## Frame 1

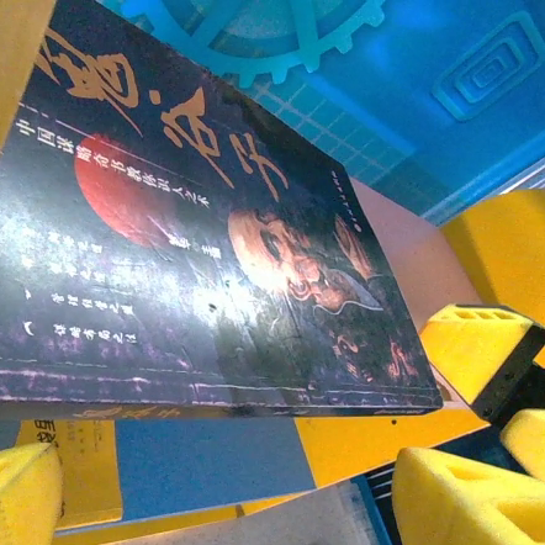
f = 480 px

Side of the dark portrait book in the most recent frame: left.
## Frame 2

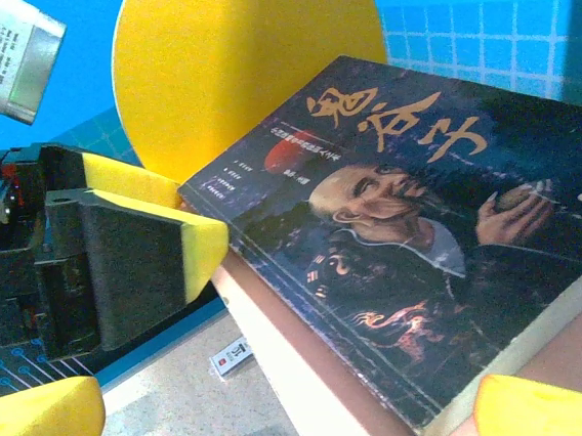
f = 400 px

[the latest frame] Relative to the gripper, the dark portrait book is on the right.
